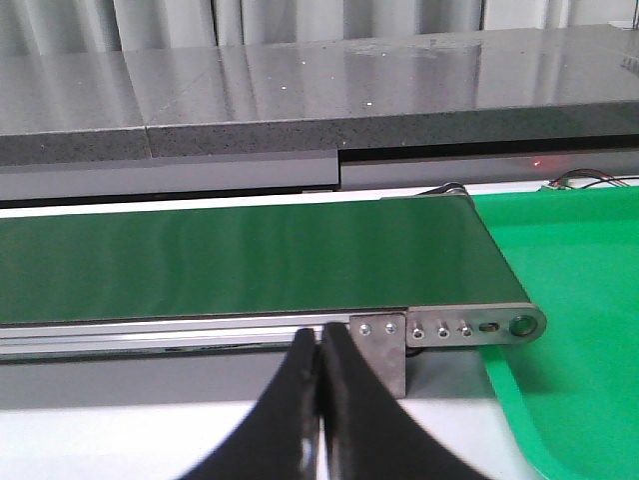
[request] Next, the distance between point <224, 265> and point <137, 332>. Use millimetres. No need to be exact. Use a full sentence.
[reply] The real-world distance between point <224, 265> and point <137, 332> is approximately 73 millimetres.
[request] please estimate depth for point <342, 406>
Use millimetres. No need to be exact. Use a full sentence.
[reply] The camera is separated from point <342, 406> by 79 millimetres.
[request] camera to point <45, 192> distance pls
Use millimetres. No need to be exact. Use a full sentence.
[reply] Point <45, 192> sits 625 millimetres from the camera.
